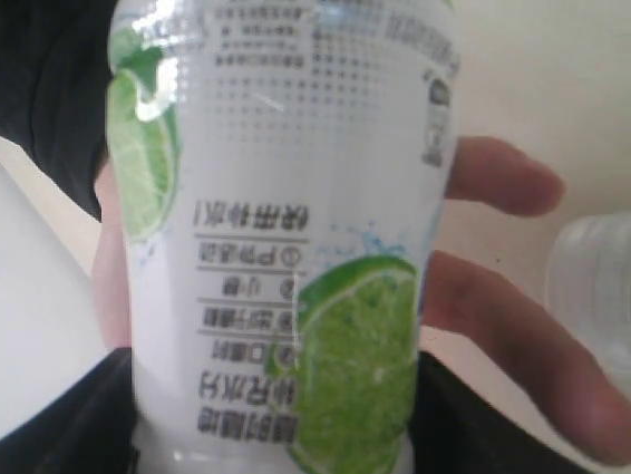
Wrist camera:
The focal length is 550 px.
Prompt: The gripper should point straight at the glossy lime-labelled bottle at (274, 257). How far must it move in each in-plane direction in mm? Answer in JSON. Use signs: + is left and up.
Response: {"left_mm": 1, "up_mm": 41}

